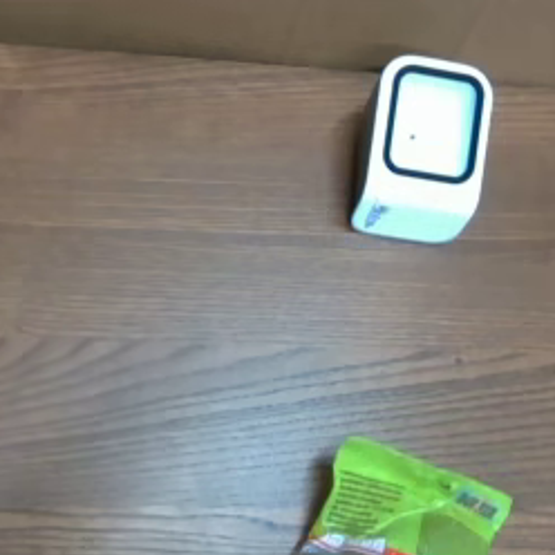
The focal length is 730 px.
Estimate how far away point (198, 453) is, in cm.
52.3
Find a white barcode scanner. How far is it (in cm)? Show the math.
Location: (433, 101)
Endpoints: (410, 240), (436, 58)
Size in the image = √((436 - 410)² + (240 - 58)²) = 184 px
Real size ≈ 14.0 cm
Depth = focal length × real size / size in the image = 730 × 14.0 / 184 = 55.5 cm
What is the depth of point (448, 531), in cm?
50.6
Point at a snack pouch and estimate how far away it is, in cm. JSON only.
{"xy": [394, 553], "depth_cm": 50.2}
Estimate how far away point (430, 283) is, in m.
0.593
